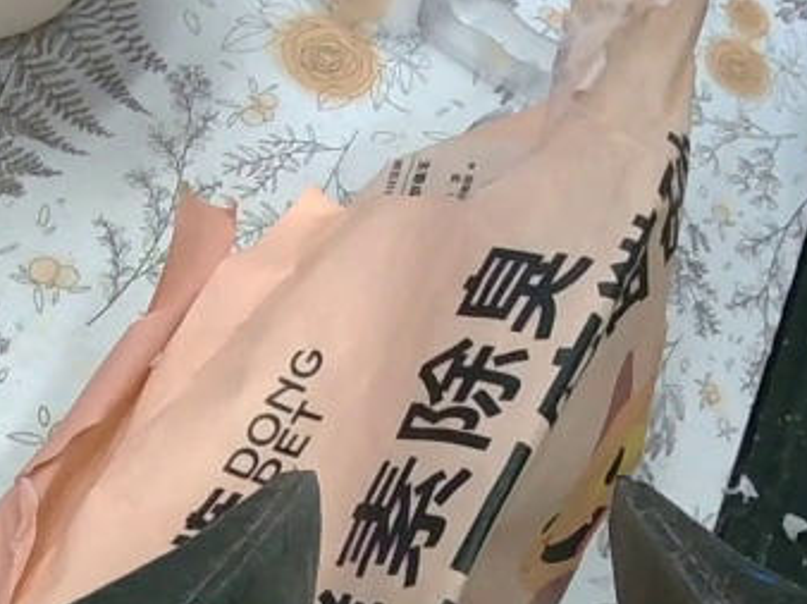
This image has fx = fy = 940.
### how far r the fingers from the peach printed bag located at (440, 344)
approximately 0.044 m

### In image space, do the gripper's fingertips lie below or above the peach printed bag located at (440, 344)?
below

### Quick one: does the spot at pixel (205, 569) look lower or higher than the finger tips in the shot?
lower

